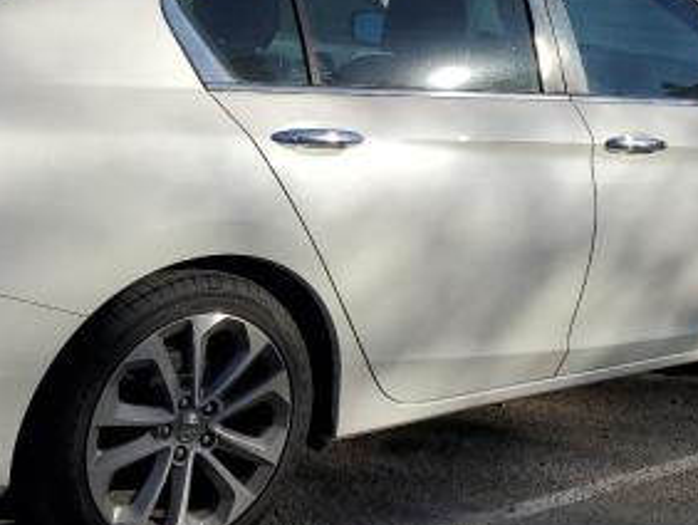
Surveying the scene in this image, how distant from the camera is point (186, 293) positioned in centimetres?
317

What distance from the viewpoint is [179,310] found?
10.4 feet

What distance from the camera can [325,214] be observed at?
339 centimetres

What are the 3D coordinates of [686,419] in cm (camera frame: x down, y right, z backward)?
(52, 111, -485)

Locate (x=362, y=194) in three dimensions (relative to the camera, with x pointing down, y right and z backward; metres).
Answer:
(-0.16, 0.03, -3.47)

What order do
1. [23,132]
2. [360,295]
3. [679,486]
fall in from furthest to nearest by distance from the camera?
[679,486] → [360,295] → [23,132]

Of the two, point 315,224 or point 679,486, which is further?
point 679,486

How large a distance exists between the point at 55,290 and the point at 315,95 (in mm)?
867

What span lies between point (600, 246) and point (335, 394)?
953 mm

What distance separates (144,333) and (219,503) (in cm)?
55

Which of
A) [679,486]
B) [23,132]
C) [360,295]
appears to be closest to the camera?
[23,132]

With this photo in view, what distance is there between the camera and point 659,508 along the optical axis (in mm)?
4076

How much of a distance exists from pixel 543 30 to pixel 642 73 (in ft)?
1.56

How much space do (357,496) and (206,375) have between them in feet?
2.70

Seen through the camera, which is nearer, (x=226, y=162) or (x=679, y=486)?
(x=226, y=162)

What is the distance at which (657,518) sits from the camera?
13.2 feet

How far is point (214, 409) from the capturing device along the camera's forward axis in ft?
11.0

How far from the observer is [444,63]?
384cm

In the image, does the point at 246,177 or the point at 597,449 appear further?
the point at 597,449

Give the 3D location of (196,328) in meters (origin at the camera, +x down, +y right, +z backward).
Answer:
(0.15, -0.34, -3.23)

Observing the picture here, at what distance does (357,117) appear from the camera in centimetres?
352

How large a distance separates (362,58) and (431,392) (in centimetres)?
90

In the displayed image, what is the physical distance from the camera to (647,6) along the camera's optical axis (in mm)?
4512
